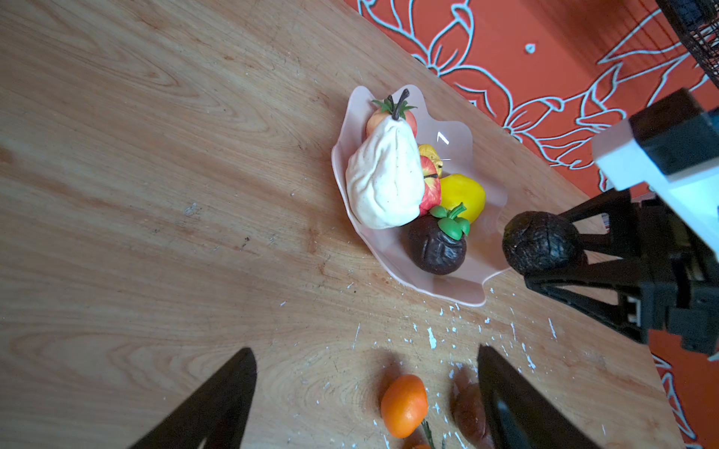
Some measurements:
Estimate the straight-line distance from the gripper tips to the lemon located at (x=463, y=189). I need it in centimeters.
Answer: 24.1 cm
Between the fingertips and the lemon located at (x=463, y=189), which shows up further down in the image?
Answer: the fingertips
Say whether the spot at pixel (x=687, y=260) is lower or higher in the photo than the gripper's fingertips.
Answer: higher
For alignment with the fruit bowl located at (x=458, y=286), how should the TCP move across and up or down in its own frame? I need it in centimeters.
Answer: right by 9.6 cm; down by 8.6 cm
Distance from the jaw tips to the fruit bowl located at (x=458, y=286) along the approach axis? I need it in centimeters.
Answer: 13.6 cm
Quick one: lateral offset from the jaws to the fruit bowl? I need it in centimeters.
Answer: right by 9.6 cm
